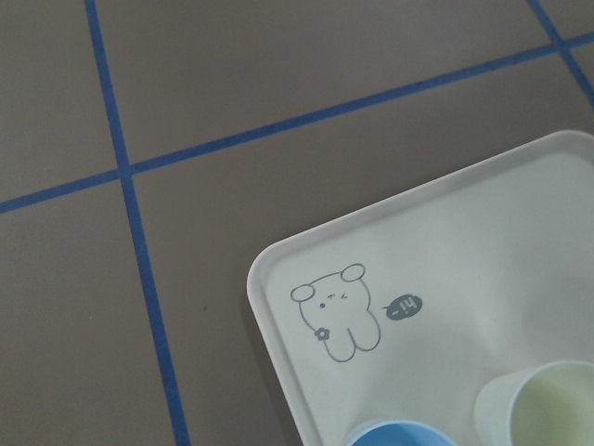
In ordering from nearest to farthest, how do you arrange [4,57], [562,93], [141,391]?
[141,391], [562,93], [4,57]

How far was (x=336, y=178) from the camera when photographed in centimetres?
35.4

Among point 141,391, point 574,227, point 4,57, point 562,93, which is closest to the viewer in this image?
point 141,391

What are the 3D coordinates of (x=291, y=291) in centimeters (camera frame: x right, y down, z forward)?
(-0.4, 5.0, 32.6)

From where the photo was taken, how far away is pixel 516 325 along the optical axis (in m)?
0.313

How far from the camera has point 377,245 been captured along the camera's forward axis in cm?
33.5

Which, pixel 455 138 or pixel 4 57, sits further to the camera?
pixel 4 57

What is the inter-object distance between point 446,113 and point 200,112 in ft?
0.697

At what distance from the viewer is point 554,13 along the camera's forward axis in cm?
39.5

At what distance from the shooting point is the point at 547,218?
1.104 feet

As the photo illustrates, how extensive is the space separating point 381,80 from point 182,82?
177 mm

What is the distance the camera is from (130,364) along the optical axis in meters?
0.316

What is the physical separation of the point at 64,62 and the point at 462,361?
16.67 inches

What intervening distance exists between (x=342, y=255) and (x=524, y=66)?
23.7cm

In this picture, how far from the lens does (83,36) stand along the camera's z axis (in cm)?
40.4

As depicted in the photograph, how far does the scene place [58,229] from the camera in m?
0.349

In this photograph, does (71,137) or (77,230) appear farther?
(71,137)

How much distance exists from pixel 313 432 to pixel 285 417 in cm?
2.2

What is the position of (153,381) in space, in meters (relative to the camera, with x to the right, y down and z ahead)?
(-0.104, 0.113, 0.312)

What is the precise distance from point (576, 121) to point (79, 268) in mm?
425

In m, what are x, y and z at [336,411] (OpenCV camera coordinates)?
(0.027, 0.129, 0.301)

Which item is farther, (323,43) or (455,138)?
(323,43)

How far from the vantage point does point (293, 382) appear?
0.306 metres
